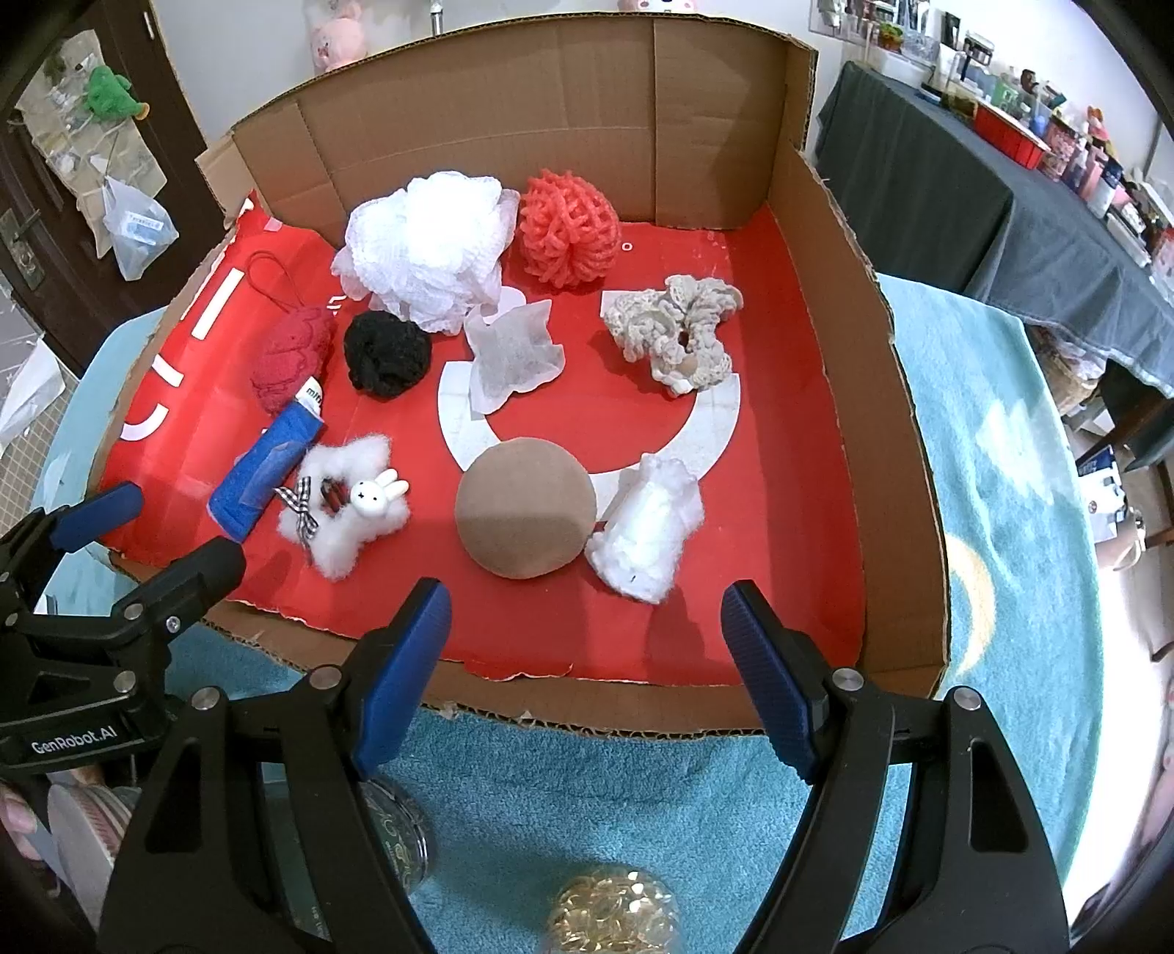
- Where along the depth axis is the cardboard box @ 682,117, counting from the camera in cm?
= 18.4
- The brown round sponge — how wide is it in reality in cm?
= 5.3
- depth from camera for the brown round sponge
Measure in cm.
= 16.5
- Please determine how far apart the cardboard box @ 682,117 and the brown round sponge @ 523,498 are. Measure in cm.
= 21.2
